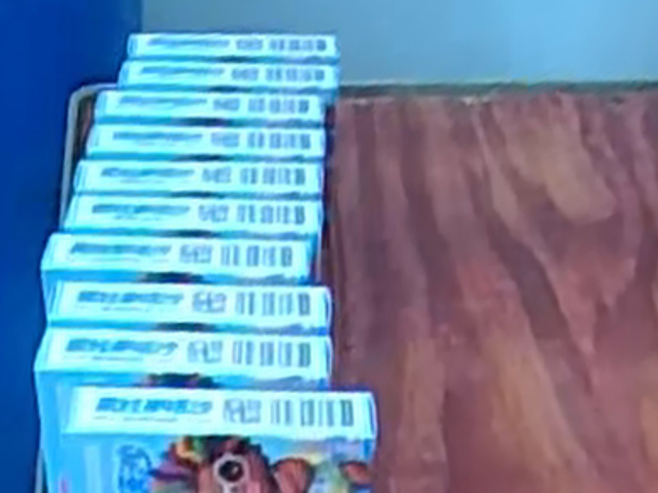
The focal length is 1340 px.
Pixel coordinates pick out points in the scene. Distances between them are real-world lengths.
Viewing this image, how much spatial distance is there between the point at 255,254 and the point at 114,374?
75 mm

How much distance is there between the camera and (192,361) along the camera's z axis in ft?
1.385

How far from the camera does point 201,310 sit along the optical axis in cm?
44.3

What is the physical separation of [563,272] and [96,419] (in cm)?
24.2

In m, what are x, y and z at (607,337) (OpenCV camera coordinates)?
(0.109, 0.035, 0.538)

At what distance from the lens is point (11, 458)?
1.034m

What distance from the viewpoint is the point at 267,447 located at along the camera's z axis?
0.397m

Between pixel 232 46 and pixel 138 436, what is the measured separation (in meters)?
0.231

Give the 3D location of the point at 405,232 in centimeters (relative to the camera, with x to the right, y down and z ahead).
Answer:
(3.3, -0.7, 59.0)

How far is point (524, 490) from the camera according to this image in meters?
0.473

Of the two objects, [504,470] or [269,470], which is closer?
[269,470]

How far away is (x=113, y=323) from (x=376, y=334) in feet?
0.438

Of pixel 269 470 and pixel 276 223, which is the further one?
pixel 276 223

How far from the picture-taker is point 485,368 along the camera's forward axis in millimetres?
522

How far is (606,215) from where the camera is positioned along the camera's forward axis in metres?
0.607

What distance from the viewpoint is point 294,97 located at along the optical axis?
0.549 metres

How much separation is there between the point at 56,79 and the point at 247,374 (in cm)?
40.7

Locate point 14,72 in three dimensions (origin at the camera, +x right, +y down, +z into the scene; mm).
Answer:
(-184, -102, 770)

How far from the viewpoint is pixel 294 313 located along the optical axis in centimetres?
44.2

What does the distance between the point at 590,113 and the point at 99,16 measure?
0.904 feet
